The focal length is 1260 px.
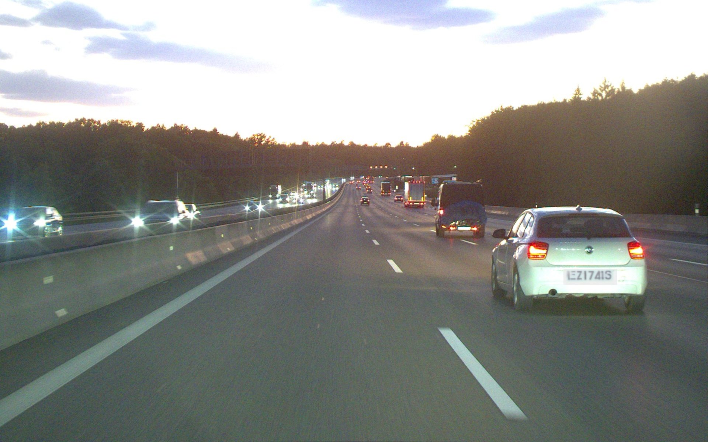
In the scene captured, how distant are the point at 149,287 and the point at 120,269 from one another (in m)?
1.56

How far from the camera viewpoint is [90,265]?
56.3 ft

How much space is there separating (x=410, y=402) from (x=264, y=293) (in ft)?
33.5

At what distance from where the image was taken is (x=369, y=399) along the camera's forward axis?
31.0 ft

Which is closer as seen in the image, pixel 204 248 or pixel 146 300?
pixel 146 300

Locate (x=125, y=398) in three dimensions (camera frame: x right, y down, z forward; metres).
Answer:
(-1.69, 1.36, 9.47)

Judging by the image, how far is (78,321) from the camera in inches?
597

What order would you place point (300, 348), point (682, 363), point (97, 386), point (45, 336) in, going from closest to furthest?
point (97, 386), point (682, 363), point (300, 348), point (45, 336)

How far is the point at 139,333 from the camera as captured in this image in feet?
45.7

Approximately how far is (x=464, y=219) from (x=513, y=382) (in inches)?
1642

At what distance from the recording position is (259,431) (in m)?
8.13

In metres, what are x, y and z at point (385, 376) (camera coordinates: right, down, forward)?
(0.28, 1.34, 10.58)

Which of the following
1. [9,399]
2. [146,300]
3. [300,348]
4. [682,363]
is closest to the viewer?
[9,399]

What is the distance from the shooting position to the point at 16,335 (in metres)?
12.8

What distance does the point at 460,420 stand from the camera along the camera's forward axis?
28.3 feet

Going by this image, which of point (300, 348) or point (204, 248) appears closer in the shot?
point (300, 348)

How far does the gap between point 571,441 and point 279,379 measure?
333 cm

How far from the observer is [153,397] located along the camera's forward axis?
9468 mm

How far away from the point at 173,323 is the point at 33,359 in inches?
133

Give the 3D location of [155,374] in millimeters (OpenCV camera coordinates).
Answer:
(-1667, 1339, 10752)

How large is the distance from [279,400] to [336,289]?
36.5 feet

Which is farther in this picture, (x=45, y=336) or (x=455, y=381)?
(x=45, y=336)

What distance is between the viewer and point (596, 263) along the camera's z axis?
1522 centimetres
